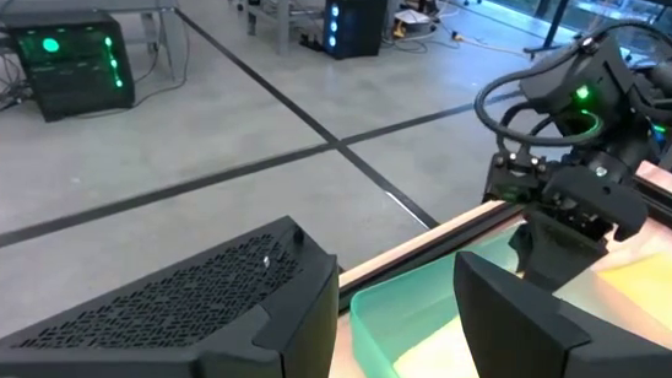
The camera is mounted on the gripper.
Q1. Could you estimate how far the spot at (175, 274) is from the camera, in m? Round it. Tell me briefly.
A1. The depth of the spot at (175, 274) is 0.7 m.

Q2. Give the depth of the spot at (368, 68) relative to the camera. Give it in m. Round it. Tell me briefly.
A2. The camera sees the spot at (368, 68) at a depth of 3.3 m.

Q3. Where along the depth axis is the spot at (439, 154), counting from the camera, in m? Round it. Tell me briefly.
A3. In this image, the depth of the spot at (439, 154) is roughly 2.3 m.

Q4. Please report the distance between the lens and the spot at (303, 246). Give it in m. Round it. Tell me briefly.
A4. The distance between the lens and the spot at (303, 246) is 0.8 m.

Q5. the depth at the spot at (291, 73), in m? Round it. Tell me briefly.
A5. The spot at (291, 73) has a depth from the camera of 3.0 m.

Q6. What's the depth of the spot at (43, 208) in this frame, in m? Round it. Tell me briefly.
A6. Seen from the camera, the spot at (43, 208) lies at a depth of 1.7 m.

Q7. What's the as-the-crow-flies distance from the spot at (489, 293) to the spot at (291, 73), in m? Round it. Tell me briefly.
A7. From the spot at (489, 293) to the spot at (291, 73) it is 3.1 m.

